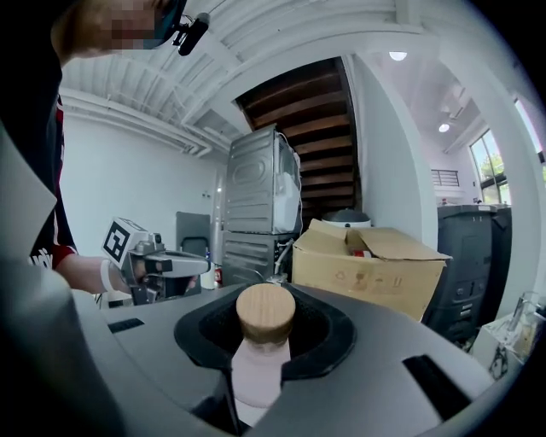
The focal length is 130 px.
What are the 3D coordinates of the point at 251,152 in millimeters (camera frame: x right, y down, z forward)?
(-168, -532, 963)

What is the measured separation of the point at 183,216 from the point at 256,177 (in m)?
1.646

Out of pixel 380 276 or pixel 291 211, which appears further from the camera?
pixel 291 211

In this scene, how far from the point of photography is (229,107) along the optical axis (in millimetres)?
1280

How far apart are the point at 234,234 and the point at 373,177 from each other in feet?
5.143

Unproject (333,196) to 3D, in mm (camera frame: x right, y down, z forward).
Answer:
(1111, -391, 2167)

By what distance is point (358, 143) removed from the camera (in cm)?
154.8

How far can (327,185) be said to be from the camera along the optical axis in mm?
2107

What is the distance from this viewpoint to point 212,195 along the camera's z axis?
2554 millimetres

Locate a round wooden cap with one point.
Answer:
(265, 312)

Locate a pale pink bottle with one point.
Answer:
[258, 375]

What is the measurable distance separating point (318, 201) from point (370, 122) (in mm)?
1599

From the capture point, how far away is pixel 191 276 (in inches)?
8.04

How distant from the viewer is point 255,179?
92.1 centimetres

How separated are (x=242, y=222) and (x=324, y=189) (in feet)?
5.742

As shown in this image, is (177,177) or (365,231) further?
(177,177)

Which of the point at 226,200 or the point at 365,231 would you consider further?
the point at 226,200

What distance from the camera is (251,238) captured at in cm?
90.9

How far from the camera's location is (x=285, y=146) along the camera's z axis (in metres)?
1.007
